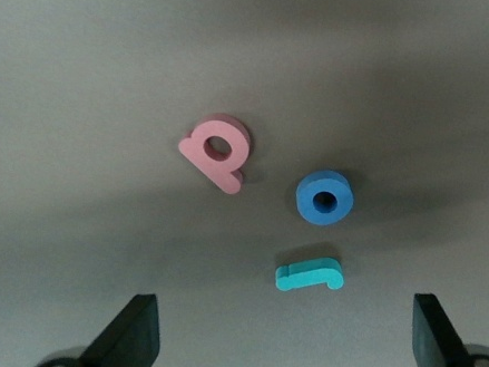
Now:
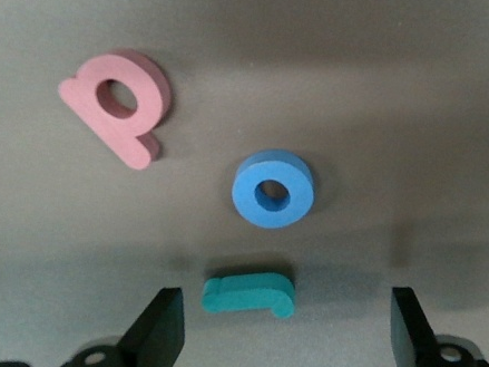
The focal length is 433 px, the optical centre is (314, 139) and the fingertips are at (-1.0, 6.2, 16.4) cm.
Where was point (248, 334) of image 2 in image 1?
[310, 303]
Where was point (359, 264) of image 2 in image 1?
[387, 244]
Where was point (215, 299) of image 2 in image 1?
[286, 280]
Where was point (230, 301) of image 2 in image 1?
[296, 281]
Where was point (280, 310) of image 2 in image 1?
[333, 283]
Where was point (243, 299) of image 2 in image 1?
[306, 278]
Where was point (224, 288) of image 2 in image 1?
[291, 272]
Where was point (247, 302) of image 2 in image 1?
[309, 280]
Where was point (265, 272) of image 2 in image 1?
[320, 257]
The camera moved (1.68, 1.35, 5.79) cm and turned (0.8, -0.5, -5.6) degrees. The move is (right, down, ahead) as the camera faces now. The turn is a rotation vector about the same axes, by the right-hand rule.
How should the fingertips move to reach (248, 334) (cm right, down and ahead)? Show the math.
Match in image 1: (310, 303)
Lens distortion: small
Without the rotation = (310, 303) rotated by (-0.8, 0.5, 5.6) degrees = (297, 309)
Shift in x = 297 − 248 = 49 px
Pixels from centre = 297 − 314 = -17 px
Depth = (focal length × move right − pixels from centre × move ahead) / shift = (433 × 1.68 − (-17) × 5.79) / 49 = (727.44 − (-98.43)) / 49 = 825.87 / 49 = 16.9 cm
Right of the camera = (x − centre x) × depth / focal length = (248 − 314) × 16.9 / 433 = -2.6 cm
Down from the camera = (y − centre y) × depth / focal length = (334 − 139) × 16.9 / 433 = 7.6 cm
From the fingertips = (right, down, depth) − fingertips = (-2.6, 7.6, 16.9) − (-1.0, 6.2, 16.4) = (-1.6, 1.4, 0.5) cm
Between the fingers? maybe
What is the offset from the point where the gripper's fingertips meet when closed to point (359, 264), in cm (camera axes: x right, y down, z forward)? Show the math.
Match in image 1: (387, 244)
Lens distortion: small
Without the rotation = (387, 244) rotated by (-0.8, 0.5, 5.6) degrees = (380, 257)
Shift in x = 380 − 359 = 21 px
Pixels from centre = 380 − 314 = 66 px
Depth = (focal length × move right − pixels from centre × move ahead) / shift = (433 × 1.68 − 66 × 5.79) / 21 = (727.44 − 382.14) / 21 = 345.3 / 21 = 16.4 cm
Right of the camera = (x − centre x) × depth / focal length = (359 − 314) × 16.4 / 433 = 1.7 cm
Down from the camera = (y − centre y) × depth / focal length = (264 − 139) × 16.4 / 433 = 4.7 cm
From the fingertips = (right, down, depth) − fingertips = (1.7, 4.7, 16.4) − (-1.0, 6.2, 16.4) = (2.7, -1.5, 0.0) cm
Between the fingers? maybe
